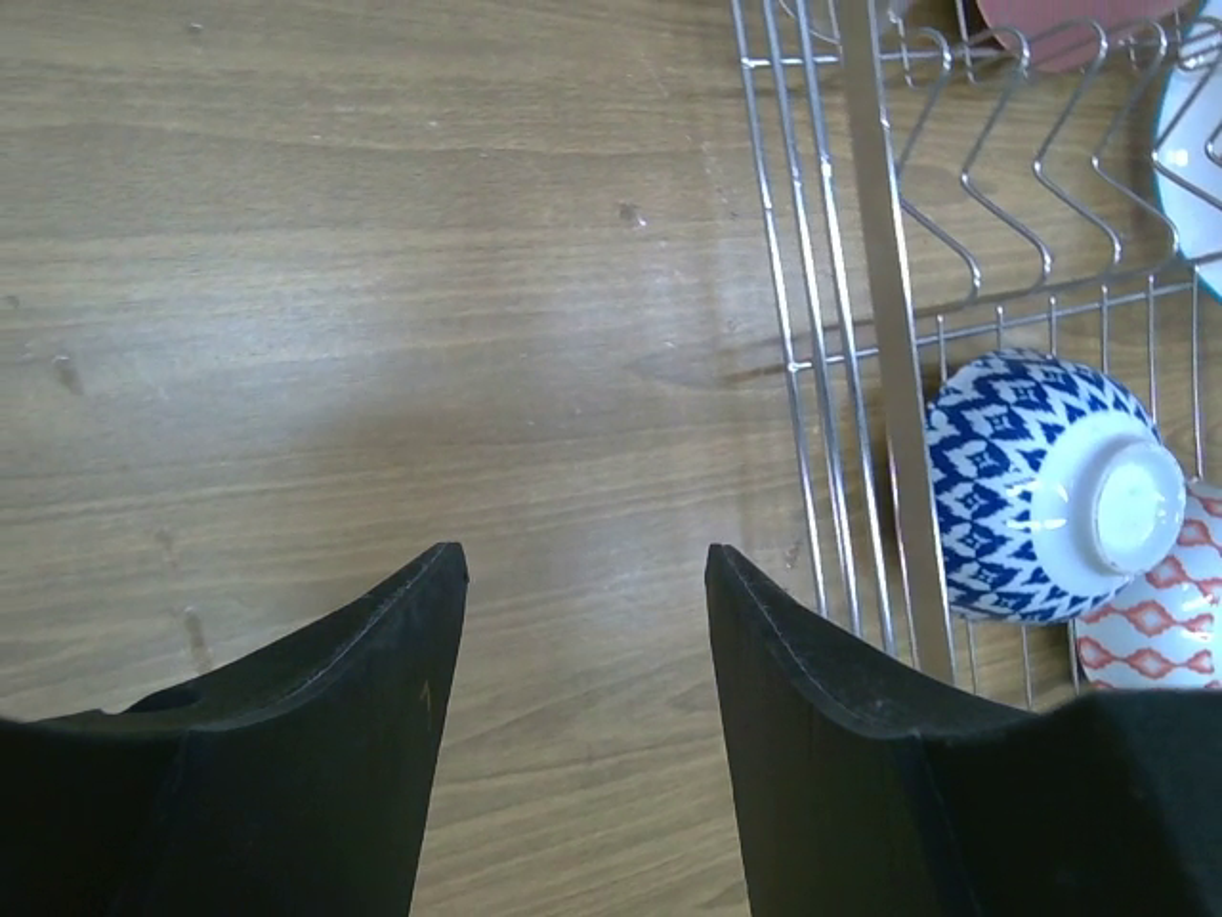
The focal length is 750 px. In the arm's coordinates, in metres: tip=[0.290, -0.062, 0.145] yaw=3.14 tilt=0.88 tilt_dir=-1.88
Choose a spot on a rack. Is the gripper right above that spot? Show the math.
Rack: at (923, 495)
Spot straight below the gripper: (477, 505)
Offset right in the picture ~ 0.103 m
Offset up in the picture ~ 0.008 m
Picture right, in the arm's axes = (cos(yaw), sin(yaw)) = (cos(3.14), sin(3.14)) = (-1.000, 0.002)
Picture up, in the arm's axes = (-sin(yaw), cos(yaw)) = (-0.002, -1.000)
Move = offset right * picture right + offset up * picture up = 0.103 * (-1.000, 0.002) + 0.008 * (-0.002, -1.000) = (-0.103, -0.008) m
Goal = tip + move = (0.290, -0.062) + (-0.103, -0.008) = (0.187, -0.070) m
Distance to move = sqrt((-0.103)**2 + (-0.008)**2) = 0.103 m
Lined up (within 0.02 m)? 0.103 >= 0.02, so no
